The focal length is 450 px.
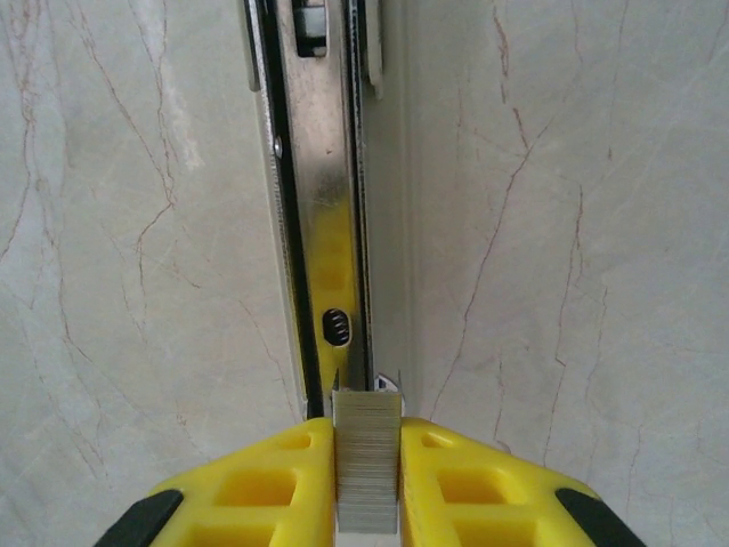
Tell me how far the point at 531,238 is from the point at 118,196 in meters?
0.104

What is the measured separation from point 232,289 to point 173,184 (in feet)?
0.103

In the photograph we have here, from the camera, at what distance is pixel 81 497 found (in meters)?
0.178

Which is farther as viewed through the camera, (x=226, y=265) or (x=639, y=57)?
(x=226, y=265)

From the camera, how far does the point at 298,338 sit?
0.095 meters

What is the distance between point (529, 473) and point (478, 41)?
0.080 meters

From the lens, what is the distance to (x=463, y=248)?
0.112 metres

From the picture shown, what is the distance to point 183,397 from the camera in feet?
0.477

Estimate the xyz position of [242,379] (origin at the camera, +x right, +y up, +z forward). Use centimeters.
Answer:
(-3.8, -3.3, 13.9)

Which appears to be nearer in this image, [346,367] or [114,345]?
[346,367]

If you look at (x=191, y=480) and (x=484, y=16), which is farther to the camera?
(x=484, y=16)

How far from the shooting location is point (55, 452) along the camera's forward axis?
166 millimetres

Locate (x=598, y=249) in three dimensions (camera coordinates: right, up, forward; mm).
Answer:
(57, 6, 109)

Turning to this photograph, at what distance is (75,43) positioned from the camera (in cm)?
9.7

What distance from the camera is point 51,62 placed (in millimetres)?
99

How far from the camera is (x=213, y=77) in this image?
0.321 ft

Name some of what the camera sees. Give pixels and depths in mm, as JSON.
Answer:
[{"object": "open stapler", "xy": [325, 204], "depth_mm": 80}]

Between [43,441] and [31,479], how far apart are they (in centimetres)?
2.6
